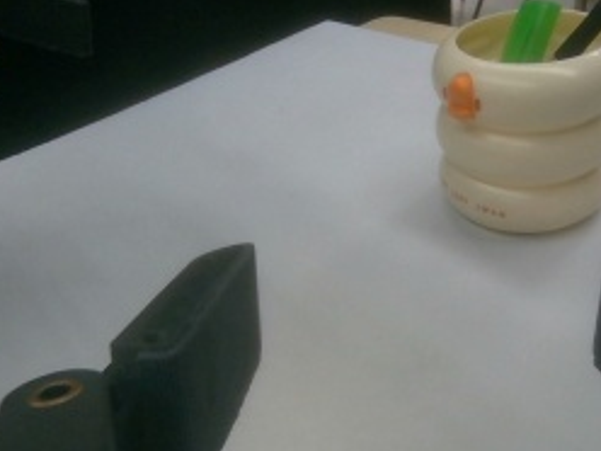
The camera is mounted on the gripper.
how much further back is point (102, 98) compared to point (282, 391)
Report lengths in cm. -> 52.0 cm
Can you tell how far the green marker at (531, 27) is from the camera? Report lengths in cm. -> 27.2 cm
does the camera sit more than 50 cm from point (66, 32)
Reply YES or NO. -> NO
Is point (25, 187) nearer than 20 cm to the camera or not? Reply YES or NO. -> NO
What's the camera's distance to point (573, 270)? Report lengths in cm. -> 25.8 cm
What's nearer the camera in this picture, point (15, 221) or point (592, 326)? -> point (592, 326)
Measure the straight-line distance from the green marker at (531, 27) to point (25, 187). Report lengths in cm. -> 39.6 cm
